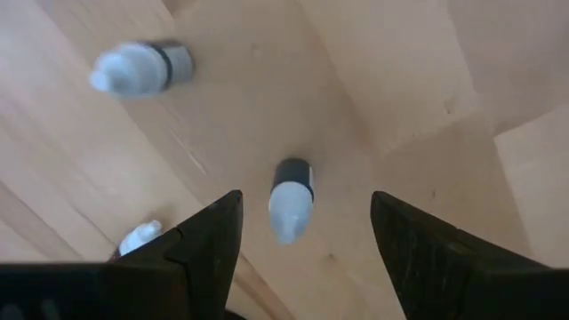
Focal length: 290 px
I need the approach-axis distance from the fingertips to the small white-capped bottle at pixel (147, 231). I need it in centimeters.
3.2

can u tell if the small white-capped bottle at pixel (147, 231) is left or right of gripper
left

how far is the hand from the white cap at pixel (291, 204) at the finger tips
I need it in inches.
0.3

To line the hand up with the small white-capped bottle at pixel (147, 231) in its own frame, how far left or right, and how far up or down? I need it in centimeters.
left: 8.3 / down: 3.4

